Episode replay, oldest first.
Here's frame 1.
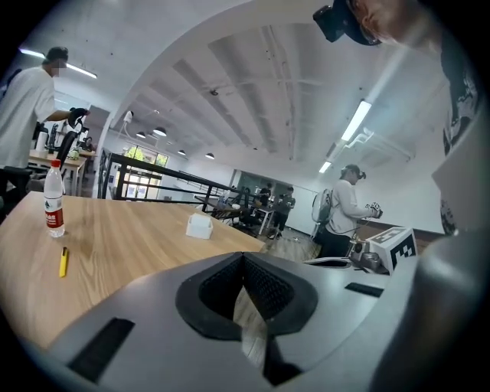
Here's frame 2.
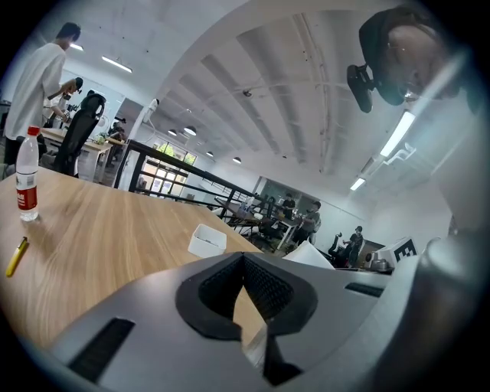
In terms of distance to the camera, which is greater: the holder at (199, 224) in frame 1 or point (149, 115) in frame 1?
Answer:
point (149, 115) in frame 1
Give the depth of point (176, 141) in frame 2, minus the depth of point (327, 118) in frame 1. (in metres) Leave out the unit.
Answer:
3.20
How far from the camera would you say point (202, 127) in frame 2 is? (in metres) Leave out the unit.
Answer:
5.11
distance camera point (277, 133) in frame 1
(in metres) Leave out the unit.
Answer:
3.89
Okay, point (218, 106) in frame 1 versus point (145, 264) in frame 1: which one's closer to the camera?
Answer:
point (145, 264) in frame 1
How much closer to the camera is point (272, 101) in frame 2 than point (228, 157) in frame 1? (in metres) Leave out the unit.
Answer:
2.97
